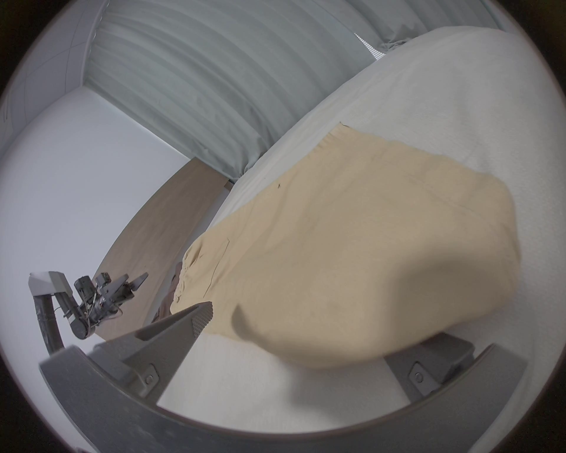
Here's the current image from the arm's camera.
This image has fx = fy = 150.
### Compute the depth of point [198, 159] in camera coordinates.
122.3 centimetres

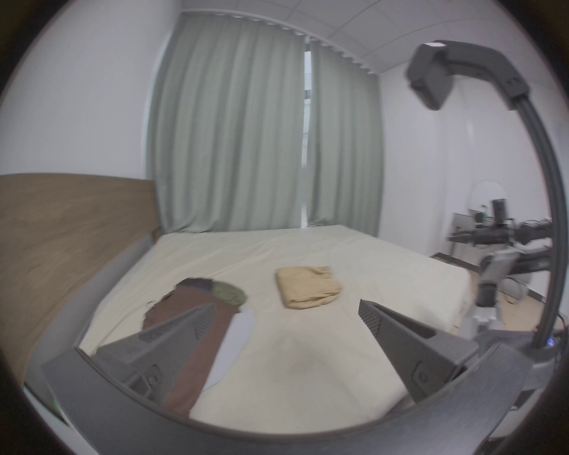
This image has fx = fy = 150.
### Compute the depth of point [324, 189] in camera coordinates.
169.3 centimetres

